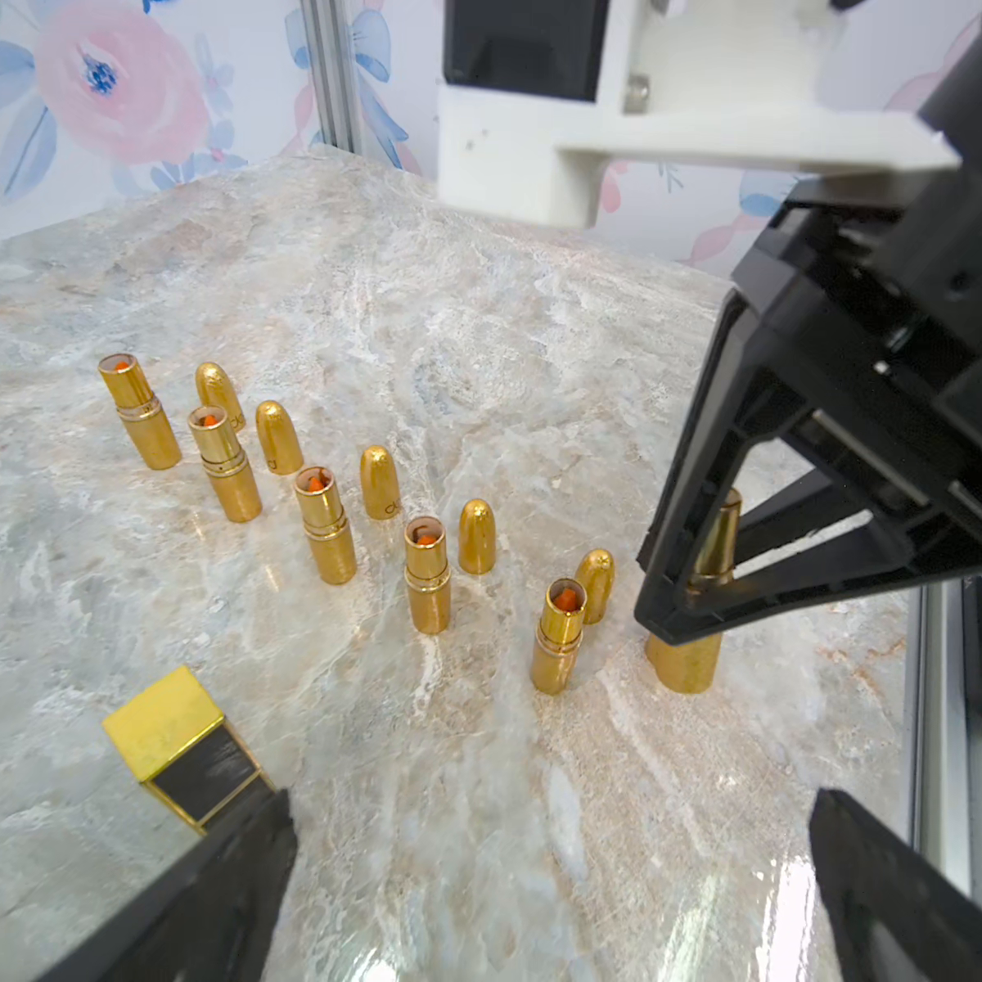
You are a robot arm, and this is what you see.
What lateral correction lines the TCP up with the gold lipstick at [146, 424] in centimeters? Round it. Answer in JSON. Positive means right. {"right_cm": -21}
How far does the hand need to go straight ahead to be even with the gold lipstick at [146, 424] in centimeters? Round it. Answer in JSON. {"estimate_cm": 21}
